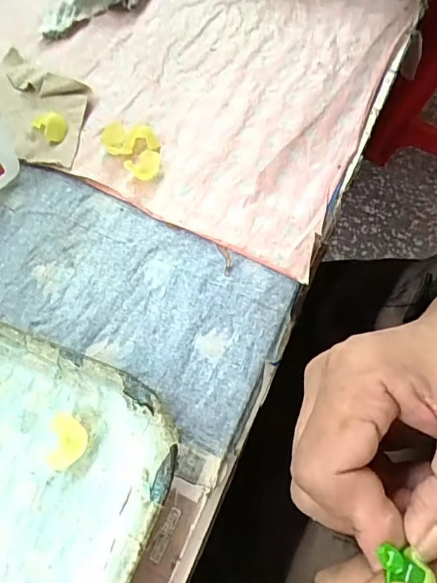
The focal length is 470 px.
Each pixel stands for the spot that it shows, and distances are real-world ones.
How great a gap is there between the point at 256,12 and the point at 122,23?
10.5 centimetres

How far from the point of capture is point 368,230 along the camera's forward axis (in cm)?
111.6

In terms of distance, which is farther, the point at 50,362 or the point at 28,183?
the point at 28,183

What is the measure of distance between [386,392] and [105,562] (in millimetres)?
141

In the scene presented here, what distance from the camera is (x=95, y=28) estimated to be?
35.6 centimetres

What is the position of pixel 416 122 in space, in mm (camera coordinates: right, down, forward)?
(420, -357, 1010)

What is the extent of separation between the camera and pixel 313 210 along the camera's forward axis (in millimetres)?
305

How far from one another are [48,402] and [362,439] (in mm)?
151

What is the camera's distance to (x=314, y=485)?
0.562ft

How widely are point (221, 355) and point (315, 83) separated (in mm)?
215

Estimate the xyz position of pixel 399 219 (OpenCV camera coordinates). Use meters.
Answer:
(0.429, -0.169, 1.126)

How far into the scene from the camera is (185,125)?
12.71 inches

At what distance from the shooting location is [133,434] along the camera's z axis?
223 millimetres

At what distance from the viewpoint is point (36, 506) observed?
8.39 inches

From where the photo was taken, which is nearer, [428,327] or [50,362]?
[428,327]

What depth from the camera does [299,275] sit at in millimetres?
277

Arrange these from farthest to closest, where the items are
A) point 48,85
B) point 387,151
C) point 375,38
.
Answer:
point 387,151 → point 375,38 → point 48,85

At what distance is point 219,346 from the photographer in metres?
0.255

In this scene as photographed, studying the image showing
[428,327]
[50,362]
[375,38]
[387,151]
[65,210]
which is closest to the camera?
[428,327]

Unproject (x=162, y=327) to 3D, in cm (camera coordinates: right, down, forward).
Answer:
(-3.1, 2.0, 25.8)

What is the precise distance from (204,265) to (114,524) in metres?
0.144

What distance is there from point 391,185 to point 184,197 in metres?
0.973

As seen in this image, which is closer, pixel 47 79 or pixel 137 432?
pixel 137 432
